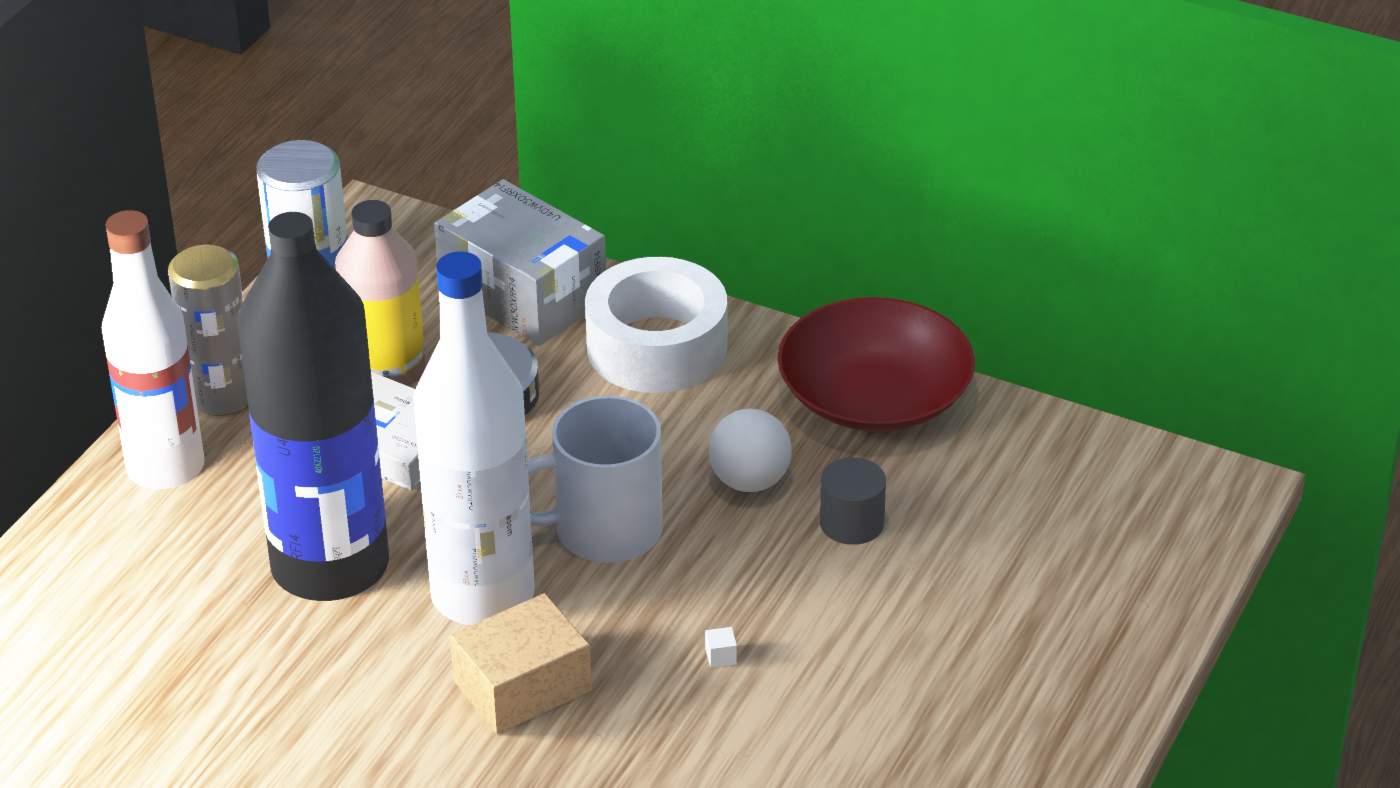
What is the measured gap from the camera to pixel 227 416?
2404 millimetres

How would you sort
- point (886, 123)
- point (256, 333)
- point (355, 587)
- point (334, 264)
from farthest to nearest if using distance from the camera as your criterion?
point (886, 123) > point (334, 264) > point (355, 587) > point (256, 333)

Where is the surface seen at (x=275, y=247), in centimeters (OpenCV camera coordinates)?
(-28.6, -9.9, 207.6)

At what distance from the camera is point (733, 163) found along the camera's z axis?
2.830 metres

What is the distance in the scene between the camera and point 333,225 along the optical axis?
2.469 meters

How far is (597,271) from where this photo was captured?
248.1 centimetres

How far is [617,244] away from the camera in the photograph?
296.1 centimetres

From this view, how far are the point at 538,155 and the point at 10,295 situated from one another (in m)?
0.565

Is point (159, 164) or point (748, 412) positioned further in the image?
point (159, 164)

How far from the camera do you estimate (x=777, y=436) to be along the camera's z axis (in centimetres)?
230.1

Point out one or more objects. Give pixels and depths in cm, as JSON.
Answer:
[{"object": "bowl", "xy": [876, 363], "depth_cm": 244.1}, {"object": "bottle", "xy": [472, 459], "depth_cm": 212.2}]

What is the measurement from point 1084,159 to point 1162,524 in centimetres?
45.0

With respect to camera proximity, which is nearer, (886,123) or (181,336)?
(181,336)

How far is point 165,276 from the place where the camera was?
2.817m

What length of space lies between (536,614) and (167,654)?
10.66 inches

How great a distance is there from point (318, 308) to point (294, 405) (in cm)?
7.6

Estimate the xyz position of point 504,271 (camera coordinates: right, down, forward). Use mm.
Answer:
(-155, -97, 2446)

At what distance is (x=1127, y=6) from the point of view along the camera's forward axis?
2526mm
